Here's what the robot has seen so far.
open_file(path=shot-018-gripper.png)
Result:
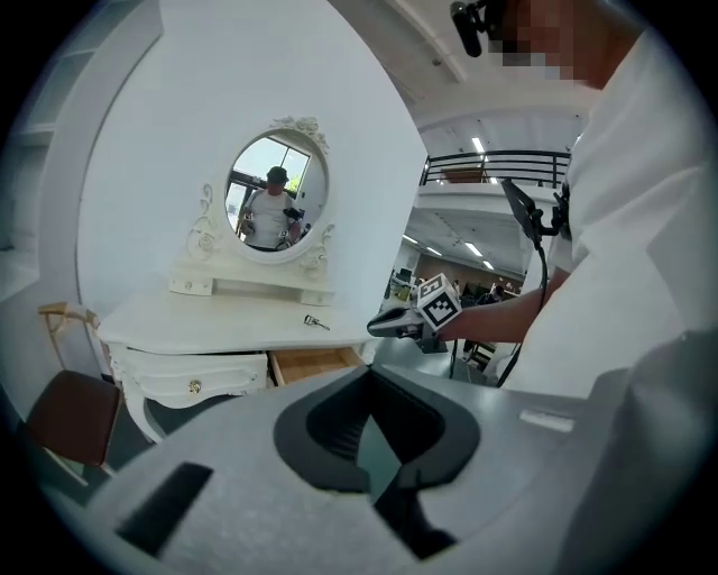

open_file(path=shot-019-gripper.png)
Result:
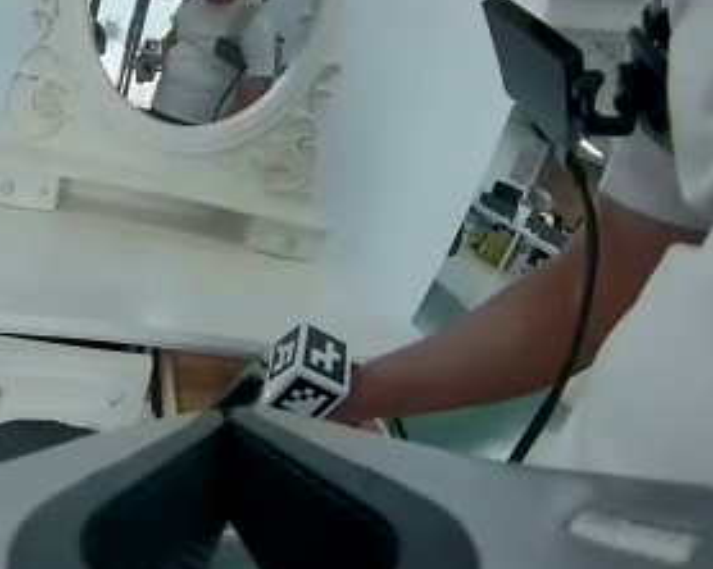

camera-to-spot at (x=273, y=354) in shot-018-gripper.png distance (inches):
19.2
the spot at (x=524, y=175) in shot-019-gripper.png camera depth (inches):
191.2
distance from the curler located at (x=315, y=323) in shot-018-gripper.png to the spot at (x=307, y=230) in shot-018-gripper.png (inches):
19.4
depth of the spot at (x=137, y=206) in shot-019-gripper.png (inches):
27.8
